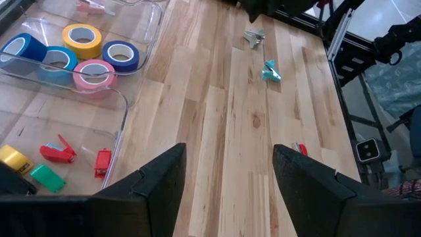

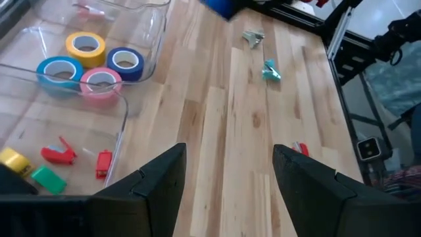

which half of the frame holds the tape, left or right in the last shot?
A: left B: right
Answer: A
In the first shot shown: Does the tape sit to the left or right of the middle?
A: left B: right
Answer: A
